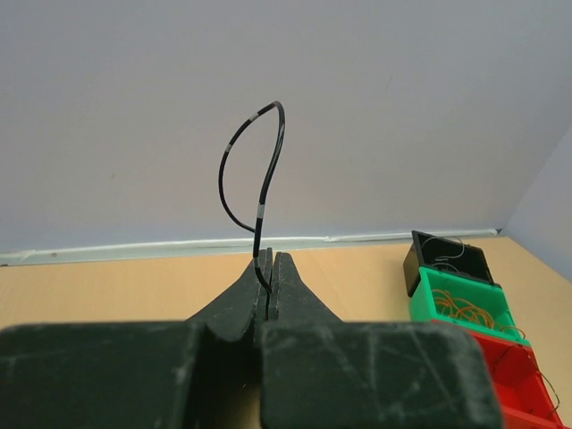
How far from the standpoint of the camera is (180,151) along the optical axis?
545 millimetres

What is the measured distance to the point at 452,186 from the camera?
2.645 ft

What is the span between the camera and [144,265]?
56.7 cm

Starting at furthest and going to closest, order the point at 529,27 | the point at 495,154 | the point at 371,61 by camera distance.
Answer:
the point at 495,154
the point at 529,27
the point at 371,61

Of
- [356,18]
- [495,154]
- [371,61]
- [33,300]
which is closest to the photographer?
[33,300]

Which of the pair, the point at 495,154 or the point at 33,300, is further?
the point at 495,154

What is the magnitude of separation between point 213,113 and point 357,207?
14.27 inches

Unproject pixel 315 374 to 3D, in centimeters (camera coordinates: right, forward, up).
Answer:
(0.2, 3.1, -1.4)

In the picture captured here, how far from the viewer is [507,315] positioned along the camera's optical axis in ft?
1.883

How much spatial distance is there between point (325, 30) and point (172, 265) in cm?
43.8

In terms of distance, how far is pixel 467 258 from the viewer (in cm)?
67.8

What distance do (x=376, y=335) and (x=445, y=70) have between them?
0.704 metres

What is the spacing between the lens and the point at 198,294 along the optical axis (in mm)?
540

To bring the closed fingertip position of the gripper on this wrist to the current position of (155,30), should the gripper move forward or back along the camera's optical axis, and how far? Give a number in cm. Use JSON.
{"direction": "forward", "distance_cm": 29.3}

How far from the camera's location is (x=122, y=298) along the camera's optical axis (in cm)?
50.4

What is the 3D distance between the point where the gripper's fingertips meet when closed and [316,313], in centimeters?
6.9

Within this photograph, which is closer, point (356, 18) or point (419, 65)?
point (356, 18)

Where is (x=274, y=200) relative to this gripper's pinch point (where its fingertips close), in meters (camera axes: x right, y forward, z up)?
(-0.020, 0.511, 0.052)

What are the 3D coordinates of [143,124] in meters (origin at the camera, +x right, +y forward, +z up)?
(-0.210, 0.504, 0.138)

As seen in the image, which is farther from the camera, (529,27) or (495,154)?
(495,154)

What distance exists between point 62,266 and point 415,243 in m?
0.595

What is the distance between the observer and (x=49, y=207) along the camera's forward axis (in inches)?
20.74

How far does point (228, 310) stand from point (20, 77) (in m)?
0.503

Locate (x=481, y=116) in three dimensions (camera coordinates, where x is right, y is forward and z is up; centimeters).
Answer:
(39.5, 71.1, 21.1)

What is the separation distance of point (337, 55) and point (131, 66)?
11.78 inches

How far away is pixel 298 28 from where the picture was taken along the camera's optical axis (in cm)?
49.8

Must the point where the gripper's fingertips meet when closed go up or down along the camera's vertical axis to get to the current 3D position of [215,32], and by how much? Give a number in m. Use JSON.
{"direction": "up", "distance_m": 0.268}
